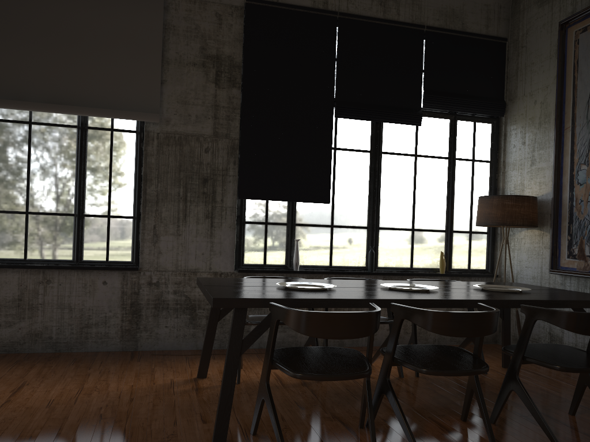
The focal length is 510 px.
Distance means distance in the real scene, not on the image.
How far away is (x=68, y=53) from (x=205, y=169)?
2010 mm

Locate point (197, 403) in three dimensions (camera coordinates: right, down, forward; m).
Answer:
(-0.83, 1.41, 4.33)

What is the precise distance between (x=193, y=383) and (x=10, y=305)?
2472 mm

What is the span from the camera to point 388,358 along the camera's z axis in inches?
146

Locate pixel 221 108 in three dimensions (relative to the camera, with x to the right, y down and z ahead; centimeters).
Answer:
(-91, -160, 632)

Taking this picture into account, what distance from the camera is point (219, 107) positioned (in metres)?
6.32

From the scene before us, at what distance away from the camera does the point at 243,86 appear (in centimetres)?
641

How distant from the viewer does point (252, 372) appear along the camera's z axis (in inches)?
211

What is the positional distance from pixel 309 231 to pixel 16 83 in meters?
3.82

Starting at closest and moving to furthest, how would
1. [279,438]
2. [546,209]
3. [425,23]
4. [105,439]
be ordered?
[279,438] → [105,439] → [546,209] → [425,23]

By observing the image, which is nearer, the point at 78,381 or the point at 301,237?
the point at 78,381

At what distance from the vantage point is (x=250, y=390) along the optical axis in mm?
4736

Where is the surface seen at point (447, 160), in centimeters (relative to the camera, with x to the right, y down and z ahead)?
(216, -110, 724)

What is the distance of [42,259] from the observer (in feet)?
19.4

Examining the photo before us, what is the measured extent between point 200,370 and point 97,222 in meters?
2.29

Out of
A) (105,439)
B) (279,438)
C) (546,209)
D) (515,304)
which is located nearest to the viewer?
(279,438)

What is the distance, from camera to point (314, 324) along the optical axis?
10.4 feet

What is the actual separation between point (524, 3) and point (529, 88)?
1.24 metres

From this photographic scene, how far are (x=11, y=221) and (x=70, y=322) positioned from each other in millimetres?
1336

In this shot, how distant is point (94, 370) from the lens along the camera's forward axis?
520cm

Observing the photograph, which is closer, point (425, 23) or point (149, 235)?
point (149, 235)

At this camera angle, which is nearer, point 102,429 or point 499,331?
point 102,429

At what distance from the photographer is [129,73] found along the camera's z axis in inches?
237
